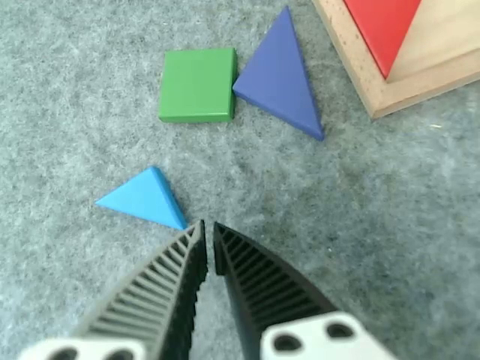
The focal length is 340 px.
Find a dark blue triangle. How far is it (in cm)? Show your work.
Pixel: (281, 75)
Endpoints: (234, 93), (306, 72)
Size in the image = √((306 - 234)² + (93 - 72)²) = 75 px
True size ≈ 3.3 cm
Distance = focal length · true size / size in the image = 340 · 3.3 / 75 = 15.0 cm
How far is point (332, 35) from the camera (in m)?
0.158
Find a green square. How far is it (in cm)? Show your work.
Pixel: (196, 84)
Endpoints: (198, 49), (198, 122)
Size in the image = 122 - 49 = 73 px
True size ≈ 3.6 cm
Distance = focal length · true size / size in the image = 340 · 3.6 / 73 = 16.8 cm
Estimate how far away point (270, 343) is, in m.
0.069
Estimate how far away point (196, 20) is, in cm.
17.8
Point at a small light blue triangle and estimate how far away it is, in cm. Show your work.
Pixel: (143, 198)
Endpoints: (140, 217), (155, 167)
Size in the image = √((155 - 140)² + (217 - 167)²) = 52 px
True size ≈ 2.3 cm
Distance = focal length · true size / size in the image = 340 · 2.3 / 52 = 15.0 cm
